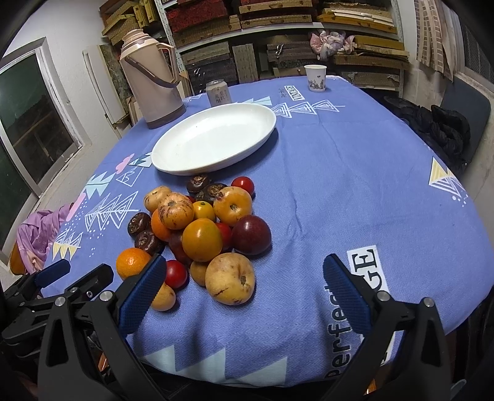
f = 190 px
I'm wondering whether the yellow pear is less wide than 89 mm.
Yes.
Say the depth of the yellow pear. Give it in millimeters.
About 142 mm from the camera.
